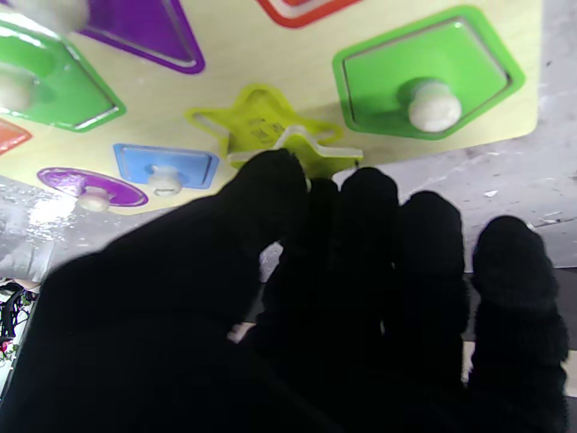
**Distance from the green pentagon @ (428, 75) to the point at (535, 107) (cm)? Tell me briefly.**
The real-world distance between the point at (535, 107) and the green pentagon @ (428, 75) is approximately 4 centimetres.

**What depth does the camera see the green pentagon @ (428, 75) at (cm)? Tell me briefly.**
The distance between the lens and the green pentagon @ (428, 75) is 9 centimetres.

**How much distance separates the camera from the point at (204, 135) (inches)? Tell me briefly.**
The estimated depth of the point at (204, 135) from the camera is 5 inches.

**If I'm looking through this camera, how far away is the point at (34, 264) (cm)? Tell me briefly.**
The point at (34, 264) appears at a camera distance of 48 centimetres.

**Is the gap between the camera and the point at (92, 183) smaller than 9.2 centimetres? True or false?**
False.

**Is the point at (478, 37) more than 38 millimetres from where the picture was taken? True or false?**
True.

